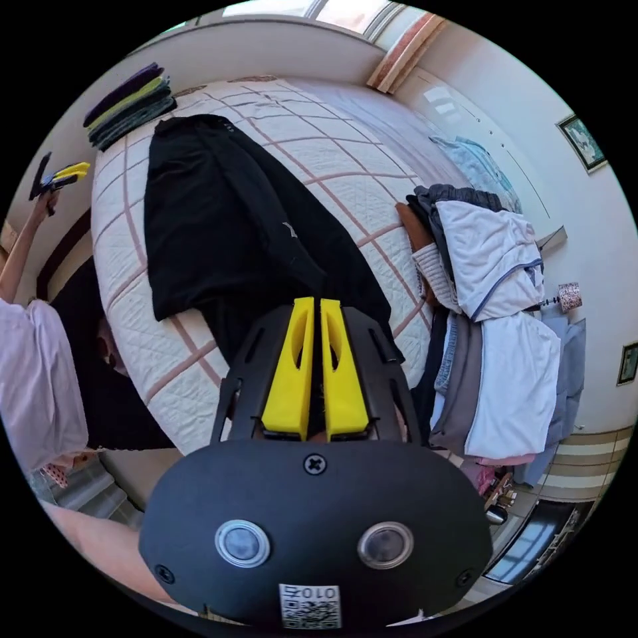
**Question:** Depth comparison between the spot at pixel (430,376) and the spot at pixel (246,164): which is farther?
**Answer:** the spot at pixel (430,376)

**Question:** Does the spot at pixel (257,282) lie beyond 300 millimetres of the camera?
**Answer:** no

**Question:** Range to the spot at pixel (434,337)? Roughly is fine. Spell it out.
**Answer:** three hundred forty-two millimetres

